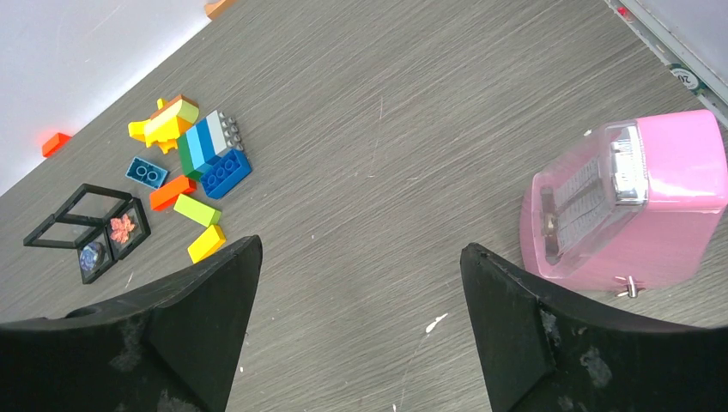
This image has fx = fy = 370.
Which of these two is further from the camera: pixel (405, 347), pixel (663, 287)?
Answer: Pixel (405, 347).
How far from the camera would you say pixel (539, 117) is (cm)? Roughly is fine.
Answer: 35 centimeters.
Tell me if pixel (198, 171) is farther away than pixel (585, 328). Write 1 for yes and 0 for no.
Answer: 1
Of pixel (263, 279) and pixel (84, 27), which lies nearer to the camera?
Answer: Pixel (263, 279).
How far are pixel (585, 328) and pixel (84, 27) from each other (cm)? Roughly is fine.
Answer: 73 centimeters.
